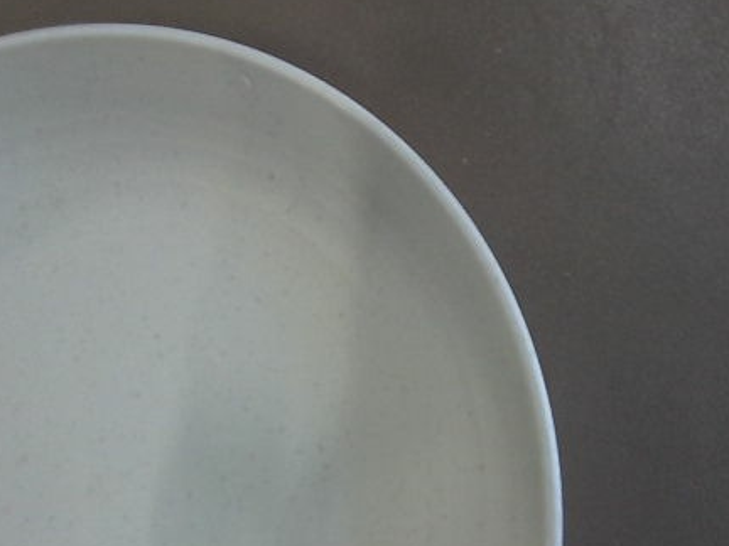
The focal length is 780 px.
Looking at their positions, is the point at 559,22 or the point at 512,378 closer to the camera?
the point at 512,378

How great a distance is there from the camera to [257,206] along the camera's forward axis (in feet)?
0.596

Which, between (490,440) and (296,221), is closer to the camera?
(490,440)

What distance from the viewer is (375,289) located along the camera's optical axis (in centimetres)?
17.2

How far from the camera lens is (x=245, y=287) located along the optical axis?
182mm

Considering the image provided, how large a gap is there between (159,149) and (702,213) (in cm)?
12.5

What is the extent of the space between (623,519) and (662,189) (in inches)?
2.87

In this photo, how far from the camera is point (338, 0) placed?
195 mm

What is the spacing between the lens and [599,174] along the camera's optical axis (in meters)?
0.175

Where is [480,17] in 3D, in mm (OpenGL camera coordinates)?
(28, 62, -186)

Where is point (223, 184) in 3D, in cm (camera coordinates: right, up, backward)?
(-3.2, 2.1, -18.3)

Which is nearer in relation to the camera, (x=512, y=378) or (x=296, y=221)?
(x=512, y=378)

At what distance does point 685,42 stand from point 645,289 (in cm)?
5.8

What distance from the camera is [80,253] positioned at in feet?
0.626

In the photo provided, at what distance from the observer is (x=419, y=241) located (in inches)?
6.45

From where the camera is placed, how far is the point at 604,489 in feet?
0.537

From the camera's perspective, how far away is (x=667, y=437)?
0.163 meters

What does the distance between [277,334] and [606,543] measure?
0.278 ft

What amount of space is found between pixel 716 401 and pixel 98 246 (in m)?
0.145

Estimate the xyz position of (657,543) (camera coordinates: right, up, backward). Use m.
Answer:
(0.061, -0.057, -0.160)

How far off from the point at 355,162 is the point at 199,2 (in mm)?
70
